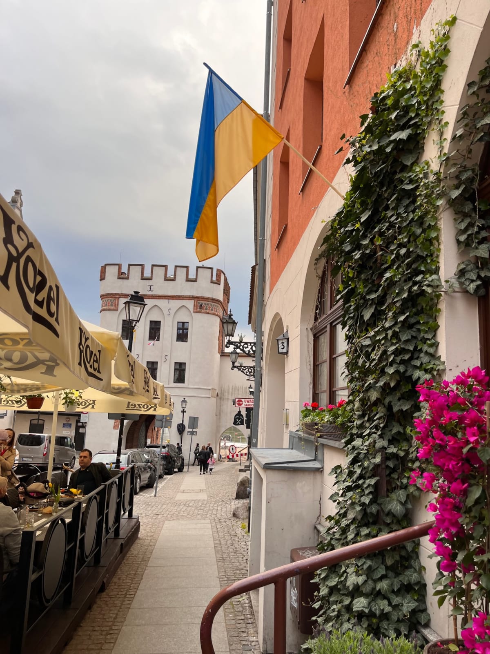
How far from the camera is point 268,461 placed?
5.16 meters

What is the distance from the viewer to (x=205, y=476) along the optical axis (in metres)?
24.8

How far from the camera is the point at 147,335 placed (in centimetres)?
3691

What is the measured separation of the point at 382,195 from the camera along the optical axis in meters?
3.49

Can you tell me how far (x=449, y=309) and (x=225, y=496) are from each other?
15.1 meters

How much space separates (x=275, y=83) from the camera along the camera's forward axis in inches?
551

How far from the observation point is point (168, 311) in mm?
37188

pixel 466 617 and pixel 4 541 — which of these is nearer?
pixel 466 617

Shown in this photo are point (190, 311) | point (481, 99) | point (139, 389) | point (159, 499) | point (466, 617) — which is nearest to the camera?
point (466, 617)

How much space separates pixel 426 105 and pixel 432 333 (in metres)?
1.43

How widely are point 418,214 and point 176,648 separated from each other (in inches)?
178

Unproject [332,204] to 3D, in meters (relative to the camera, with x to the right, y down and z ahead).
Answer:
(0.98, -1.38, 5.62)

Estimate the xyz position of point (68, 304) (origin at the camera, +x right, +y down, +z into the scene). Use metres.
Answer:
(-1.21, -0.16, 3.43)

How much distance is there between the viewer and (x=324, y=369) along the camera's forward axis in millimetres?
6570

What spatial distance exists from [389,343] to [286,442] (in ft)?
19.0

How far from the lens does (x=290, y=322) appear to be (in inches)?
337

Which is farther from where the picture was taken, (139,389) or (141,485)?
(141,485)

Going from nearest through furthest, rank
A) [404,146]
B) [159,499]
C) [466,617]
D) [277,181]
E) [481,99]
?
[466,617] → [481,99] → [404,146] → [277,181] → [159,499]

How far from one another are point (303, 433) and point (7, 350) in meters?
3.37

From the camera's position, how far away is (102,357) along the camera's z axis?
488 cm

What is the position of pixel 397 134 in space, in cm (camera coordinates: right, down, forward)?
(100, -126, 328)

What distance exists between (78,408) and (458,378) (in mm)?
8527

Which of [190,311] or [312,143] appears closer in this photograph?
[312,143]
